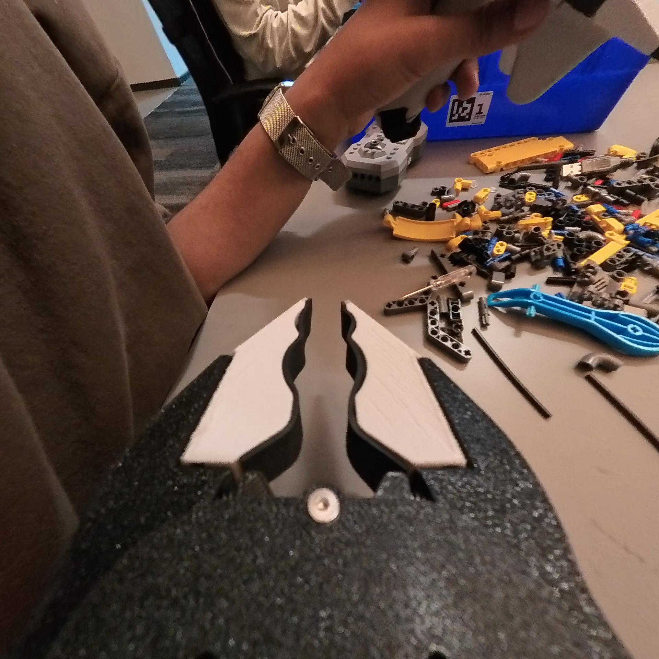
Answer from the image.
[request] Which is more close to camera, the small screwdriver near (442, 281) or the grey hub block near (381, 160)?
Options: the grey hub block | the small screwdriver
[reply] the small screwdriver
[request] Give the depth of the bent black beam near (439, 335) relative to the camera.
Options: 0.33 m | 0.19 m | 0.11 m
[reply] 0.19 m
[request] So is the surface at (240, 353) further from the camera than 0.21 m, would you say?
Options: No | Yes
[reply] No
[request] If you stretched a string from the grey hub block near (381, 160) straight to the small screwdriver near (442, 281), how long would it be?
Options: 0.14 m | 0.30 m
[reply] 0.14 m
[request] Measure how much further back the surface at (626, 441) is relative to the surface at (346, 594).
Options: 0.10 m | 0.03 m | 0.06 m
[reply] 0.10 m
